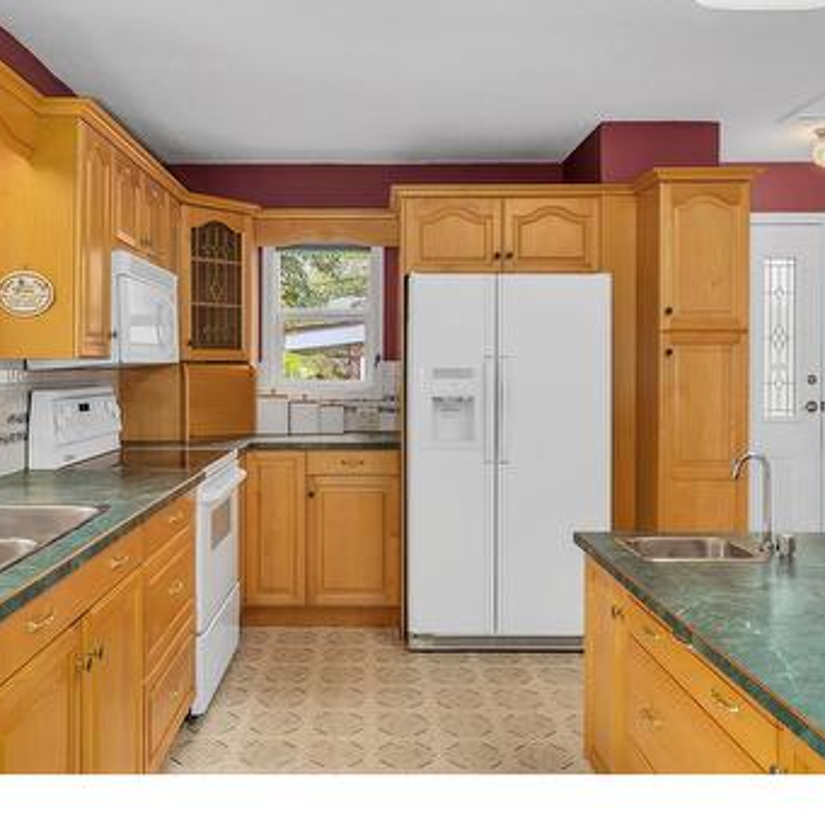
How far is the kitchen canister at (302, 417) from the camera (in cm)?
470.7
